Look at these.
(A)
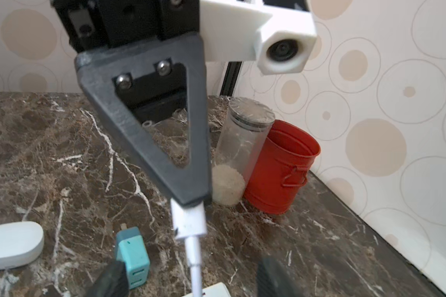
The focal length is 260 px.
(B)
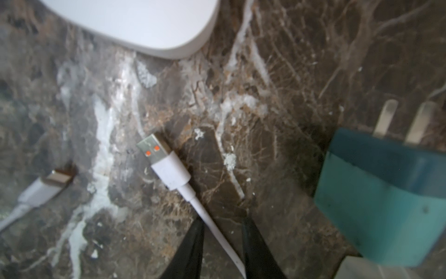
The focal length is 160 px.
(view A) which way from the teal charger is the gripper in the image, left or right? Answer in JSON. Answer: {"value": "right"}
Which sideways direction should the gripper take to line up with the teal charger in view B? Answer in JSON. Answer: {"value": "right"}
